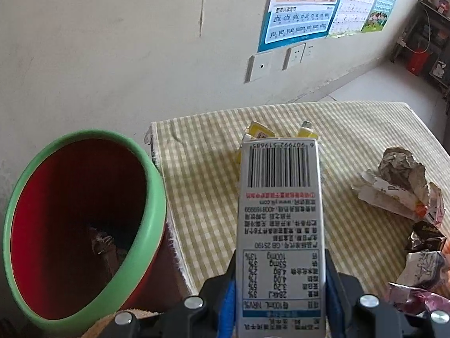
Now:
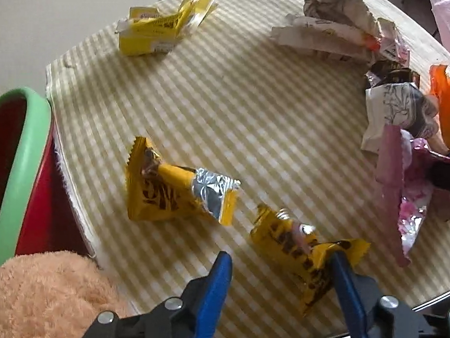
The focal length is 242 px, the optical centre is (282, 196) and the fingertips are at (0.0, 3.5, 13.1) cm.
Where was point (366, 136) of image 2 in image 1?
[398, 283]
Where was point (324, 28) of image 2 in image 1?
[392, 195]
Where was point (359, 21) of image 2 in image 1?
[416, 189]
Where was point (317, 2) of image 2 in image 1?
[392, 166]
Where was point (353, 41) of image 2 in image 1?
[409, 207]
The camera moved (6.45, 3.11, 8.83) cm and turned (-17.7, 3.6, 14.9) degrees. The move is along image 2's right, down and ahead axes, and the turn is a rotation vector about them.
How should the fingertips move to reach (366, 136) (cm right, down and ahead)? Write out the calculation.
Match in image 1: (398, 283)
Lens distortion: too large to triangulate
Depth ~ 17.5 cm
Right of the camera ~ 6.5 cm
Down from the camera ~ -4.6 cm
Offset = (right, down, depth) - fingertips = (6.5, -4.6, 17.5) - (0.0, 3.5, 13.1) = (6.5, -8.1, 4.4) cm
If I closed now, would that point be between the fingertips? no
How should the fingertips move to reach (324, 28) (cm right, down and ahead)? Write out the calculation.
Match in image 1: (392, 195)
Lens distortion: too large to triangulate
Depth ~ 17.5 cm
Right of the camera ~ 3.7 cm
Down from the camera ~ -14.9 cm
Offset = (right, down, depth) - fingertips = (3.7, -14.9, 17.5) - (0.0, 3.5, 13.1) = (3.7, -18.4, 4.4) cm
If I closed now, would that point be between the fingertips? no
